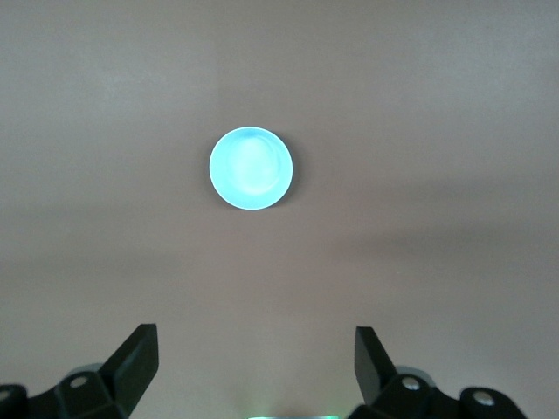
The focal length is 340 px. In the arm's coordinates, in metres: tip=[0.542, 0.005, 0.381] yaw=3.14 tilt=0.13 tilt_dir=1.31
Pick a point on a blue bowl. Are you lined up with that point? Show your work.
Blue bowl: at (250, 168)
Where the gripper would land: (279, 196)
Offset right in the picture ~ -0.045 m
Offset up in the picture ~ 0.036 m
Picture right, in the arm's axes = (cos(yaw), sin(yaw)) = (cos(3.14), sin(3.14)) = (-1.000, 0.002)
Picture up, in the arm's axes = (-sin(yaw), cos(yaw)) = (-0.002, -1.000)
Move = offset right * picture right + offset up * picture up = -0.045 * (-1.000, 0.002) + 0.036 * (-0.002, -1.000) = (0.045, -0.036) m
Target = tip + move = (0.542, 0.005) + (0.045, -0.036) = (0.587, -0.031) m
Distance to move = sqrt(0.045**2 + (-0.036)**2) = 0.058 m
Lined up (within 0.02 m)? 0.058 >= 0.02, so no
